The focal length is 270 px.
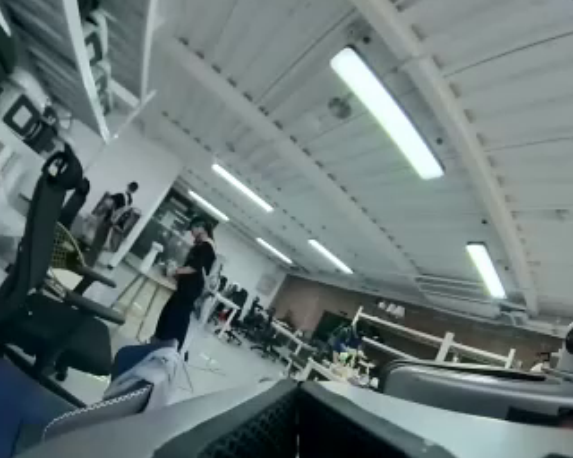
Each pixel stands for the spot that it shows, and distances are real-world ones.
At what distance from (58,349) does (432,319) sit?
16.523ft

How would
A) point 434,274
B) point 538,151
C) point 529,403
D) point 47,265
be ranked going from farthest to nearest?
point 434,274 > point 538,151 > point 47,265 > point 529,403

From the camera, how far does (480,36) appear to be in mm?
1225

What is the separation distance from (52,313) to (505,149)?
3.09 metres

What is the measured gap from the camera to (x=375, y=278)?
16.366 ft

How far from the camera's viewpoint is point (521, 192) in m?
1.94

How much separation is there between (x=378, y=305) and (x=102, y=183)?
18.132 feet

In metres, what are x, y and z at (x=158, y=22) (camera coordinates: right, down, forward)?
(-1.163, -1.894, 2.036)

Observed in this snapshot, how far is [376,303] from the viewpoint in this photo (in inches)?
190.42

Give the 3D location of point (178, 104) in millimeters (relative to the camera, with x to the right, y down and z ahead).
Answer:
(-1659, -1925, 3859)

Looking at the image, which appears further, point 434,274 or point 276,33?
point 434,274

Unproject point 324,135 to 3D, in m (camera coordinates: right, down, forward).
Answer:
(0.418, -1.040, 2.900)

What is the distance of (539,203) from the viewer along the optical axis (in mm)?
1884

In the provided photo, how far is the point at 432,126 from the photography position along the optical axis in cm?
200.3

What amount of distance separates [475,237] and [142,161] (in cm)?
546.2

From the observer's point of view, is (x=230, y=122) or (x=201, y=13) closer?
(x=201, y=13)

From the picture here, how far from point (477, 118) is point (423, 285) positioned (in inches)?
129.95

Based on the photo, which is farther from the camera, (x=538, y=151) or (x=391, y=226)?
(x=391, y=226)

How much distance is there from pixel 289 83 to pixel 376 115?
110.6 centimetres

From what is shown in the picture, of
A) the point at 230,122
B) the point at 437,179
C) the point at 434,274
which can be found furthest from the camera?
the point at 434,274

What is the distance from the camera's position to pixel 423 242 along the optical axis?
11.942ft

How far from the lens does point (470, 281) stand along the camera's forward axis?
361.6 cm

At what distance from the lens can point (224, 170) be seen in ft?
13.54
